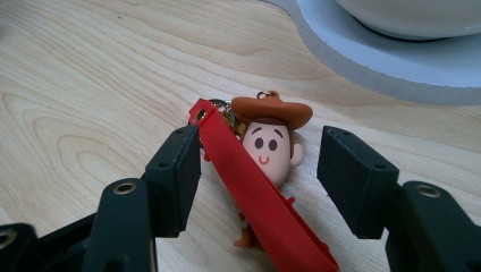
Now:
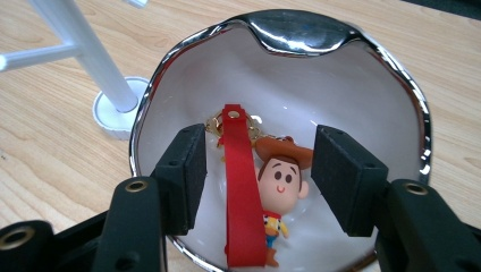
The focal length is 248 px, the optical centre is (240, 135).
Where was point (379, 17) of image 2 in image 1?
out of view
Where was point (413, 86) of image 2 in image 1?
out of view
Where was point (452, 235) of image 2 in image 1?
on the gripper
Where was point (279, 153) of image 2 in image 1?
moved
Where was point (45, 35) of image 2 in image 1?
out of view
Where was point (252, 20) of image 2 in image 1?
out of view
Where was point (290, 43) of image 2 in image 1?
out of view
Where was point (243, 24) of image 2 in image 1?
out of view
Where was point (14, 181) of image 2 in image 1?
[131, 32]
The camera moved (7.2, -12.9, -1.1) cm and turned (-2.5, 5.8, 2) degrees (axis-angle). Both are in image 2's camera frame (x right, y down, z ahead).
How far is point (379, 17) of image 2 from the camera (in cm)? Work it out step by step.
Match in image 1: out of view, so can't triangulate
Estimated depth ≈ 27.1 cm
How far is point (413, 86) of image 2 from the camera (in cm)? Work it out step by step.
Match in image 1: out of view, so can't triangulate
Estimated depth ≈ 10.1 cm
